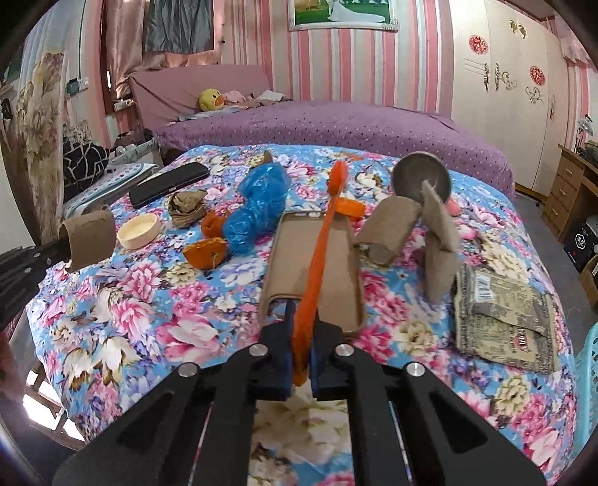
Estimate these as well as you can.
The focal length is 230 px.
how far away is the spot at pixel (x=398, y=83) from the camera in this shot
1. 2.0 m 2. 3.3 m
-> 1
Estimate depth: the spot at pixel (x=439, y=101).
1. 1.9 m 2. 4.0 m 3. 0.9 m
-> 1
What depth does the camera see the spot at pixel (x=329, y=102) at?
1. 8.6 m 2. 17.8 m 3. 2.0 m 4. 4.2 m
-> 3
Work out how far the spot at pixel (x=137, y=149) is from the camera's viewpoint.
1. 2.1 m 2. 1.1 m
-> 2
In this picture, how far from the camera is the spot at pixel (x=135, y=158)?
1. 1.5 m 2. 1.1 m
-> 2
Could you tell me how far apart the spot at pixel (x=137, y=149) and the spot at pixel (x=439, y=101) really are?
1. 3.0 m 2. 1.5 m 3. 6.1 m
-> 1
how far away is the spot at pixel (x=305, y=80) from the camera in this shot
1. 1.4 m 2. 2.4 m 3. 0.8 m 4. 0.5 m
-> 2
